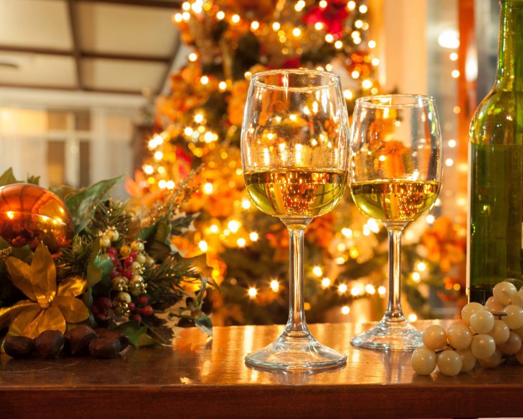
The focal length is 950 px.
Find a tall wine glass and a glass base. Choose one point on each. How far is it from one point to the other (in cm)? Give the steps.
Tall wine glass: at (296, 184), depth ≈ 60.8 cm
Glass base: at (295, 353), depth ≈ 59.9 cm
Difference across the image ≈ 10.6 cm
Depth difference = 60.8 - 59.9 = 0.9 cm
Straight-line distance = √(difference across the image² + depth difference²) = √(10.6² + 0.9²) = 10.6 cm
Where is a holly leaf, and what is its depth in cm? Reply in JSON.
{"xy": [89, 201], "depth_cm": 73.8}
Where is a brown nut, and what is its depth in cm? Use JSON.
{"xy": [80, 339], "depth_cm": 61.2}
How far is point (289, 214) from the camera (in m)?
0.620
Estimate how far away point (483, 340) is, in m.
0.585
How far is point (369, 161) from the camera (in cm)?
70.0
